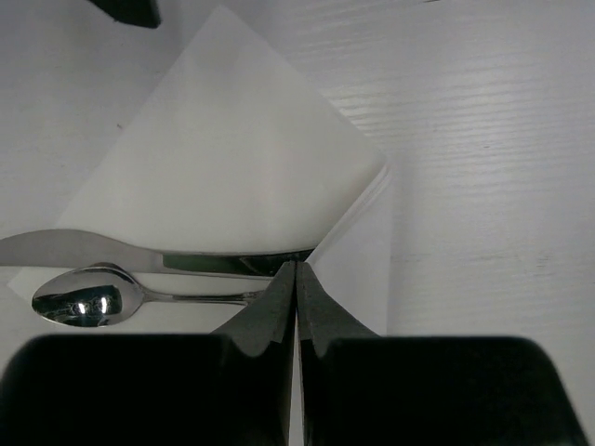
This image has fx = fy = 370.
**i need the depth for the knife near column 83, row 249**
20.6 centimeters

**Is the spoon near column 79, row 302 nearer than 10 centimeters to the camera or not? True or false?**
False

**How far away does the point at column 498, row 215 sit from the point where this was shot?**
18.2 centimeters

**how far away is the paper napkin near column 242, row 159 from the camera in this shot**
18.5 centimeters

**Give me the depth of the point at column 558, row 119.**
16.9 centimeters

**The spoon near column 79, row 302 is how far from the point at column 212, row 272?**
7.8 centimeters

